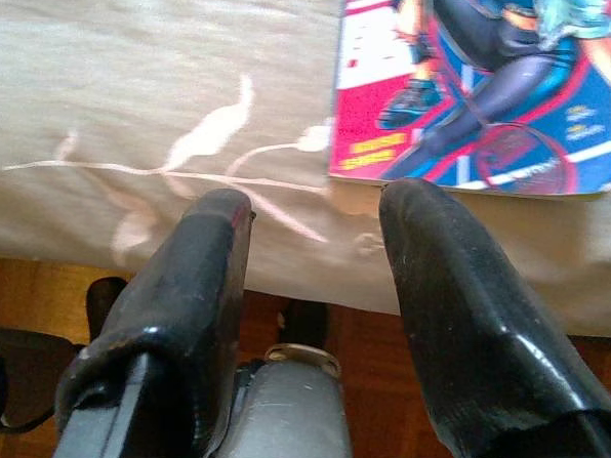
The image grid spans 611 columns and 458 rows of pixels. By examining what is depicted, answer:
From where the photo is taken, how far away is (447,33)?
0.223 meters

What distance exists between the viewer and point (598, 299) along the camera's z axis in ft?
0.772

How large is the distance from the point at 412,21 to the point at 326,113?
7.0 cm

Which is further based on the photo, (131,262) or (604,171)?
(131,262)

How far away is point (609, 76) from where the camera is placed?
216mm

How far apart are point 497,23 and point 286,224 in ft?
0.531

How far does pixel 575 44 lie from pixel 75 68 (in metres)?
0.279

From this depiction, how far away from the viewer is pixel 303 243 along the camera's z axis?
0.241 meters

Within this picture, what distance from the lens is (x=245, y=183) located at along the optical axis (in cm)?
23.2

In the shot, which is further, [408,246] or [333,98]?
[333,98]

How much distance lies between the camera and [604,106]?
0.696 feet

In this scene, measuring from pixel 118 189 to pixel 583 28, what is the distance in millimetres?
277

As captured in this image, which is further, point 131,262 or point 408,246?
point 131,262

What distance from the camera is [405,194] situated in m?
0.089

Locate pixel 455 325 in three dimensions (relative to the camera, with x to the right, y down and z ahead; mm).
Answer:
(23, 15, 62)

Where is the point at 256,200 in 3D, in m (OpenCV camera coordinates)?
(-0.029, -0.016, 0.234)

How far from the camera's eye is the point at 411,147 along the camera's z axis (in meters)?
0.221

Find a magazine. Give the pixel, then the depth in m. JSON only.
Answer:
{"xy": [481, 80], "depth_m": 0.221}
